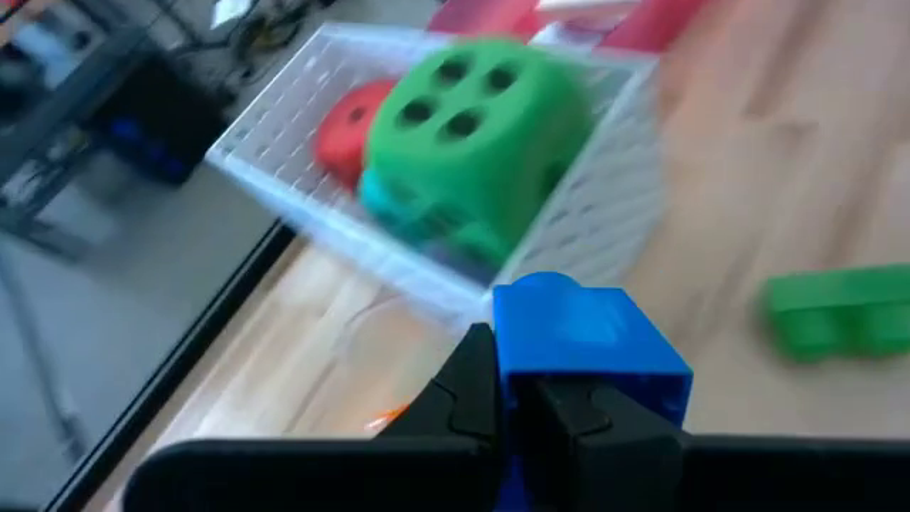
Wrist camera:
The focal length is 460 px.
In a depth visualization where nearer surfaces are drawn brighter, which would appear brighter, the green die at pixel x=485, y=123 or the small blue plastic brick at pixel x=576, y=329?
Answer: the small blue plastic brick
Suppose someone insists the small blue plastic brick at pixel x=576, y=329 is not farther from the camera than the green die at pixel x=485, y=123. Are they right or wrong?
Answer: right
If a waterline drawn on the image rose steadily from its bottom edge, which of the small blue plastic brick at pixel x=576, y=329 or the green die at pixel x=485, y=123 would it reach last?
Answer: the green die
